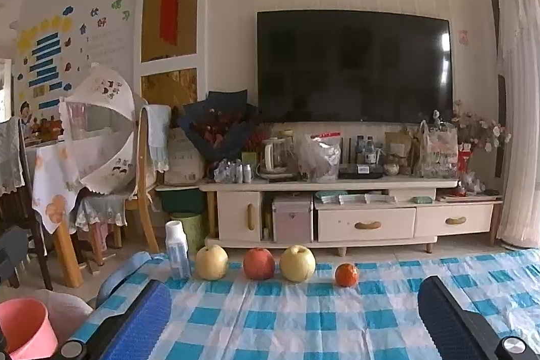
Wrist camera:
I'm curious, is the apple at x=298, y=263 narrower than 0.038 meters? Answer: No
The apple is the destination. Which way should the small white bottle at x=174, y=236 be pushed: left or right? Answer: Right
